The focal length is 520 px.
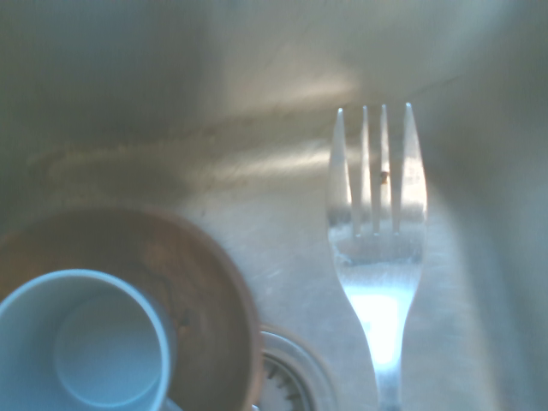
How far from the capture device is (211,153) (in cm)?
26.5

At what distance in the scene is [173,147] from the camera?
0.873ft

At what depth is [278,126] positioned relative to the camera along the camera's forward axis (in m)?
0.259

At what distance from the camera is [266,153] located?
26.6 centimetres

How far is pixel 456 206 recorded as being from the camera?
245mm

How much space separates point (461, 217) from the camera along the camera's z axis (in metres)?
0.244

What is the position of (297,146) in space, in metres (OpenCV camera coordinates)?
(0.011, -0.027, 0.264)

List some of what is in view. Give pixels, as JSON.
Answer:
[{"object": "drain", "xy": [288, 385]}, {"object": "fork", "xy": [377, 248]}]

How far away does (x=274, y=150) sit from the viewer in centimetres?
26.5

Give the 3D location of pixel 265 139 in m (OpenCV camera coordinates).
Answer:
(-0.005, -0.031, 0.264)

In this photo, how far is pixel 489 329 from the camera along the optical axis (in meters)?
0.236
